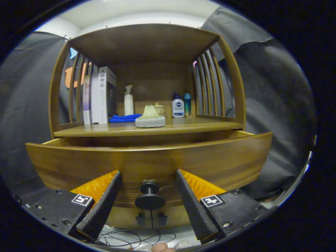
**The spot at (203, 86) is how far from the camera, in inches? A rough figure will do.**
19 inches

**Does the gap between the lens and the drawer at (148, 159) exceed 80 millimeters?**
Yes

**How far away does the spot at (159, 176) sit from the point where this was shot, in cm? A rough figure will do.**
14 centimeters

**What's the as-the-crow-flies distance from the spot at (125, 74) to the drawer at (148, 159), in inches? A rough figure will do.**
22 inches

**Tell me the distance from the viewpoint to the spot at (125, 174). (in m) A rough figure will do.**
0.13 meters

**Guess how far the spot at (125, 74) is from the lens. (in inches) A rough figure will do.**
20 inches

